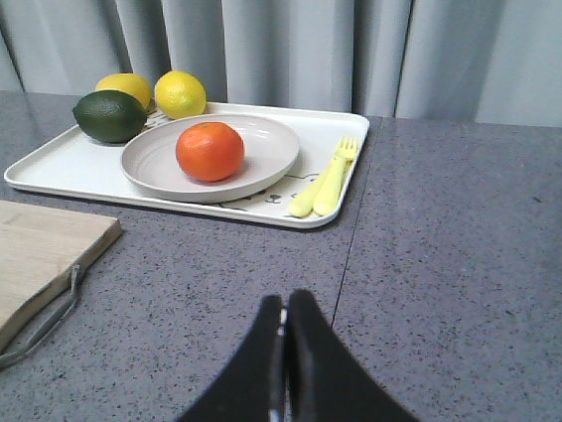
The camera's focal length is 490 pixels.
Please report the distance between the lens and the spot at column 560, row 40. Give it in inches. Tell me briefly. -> Roughly 23.2 inches.
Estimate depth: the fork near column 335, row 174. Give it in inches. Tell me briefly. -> Approximately 20.4 inches.
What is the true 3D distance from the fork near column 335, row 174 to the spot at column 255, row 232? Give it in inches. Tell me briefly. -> Close to 4.6 inches.
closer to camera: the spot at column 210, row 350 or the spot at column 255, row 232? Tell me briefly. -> The spot at column 210, row 350, I think.
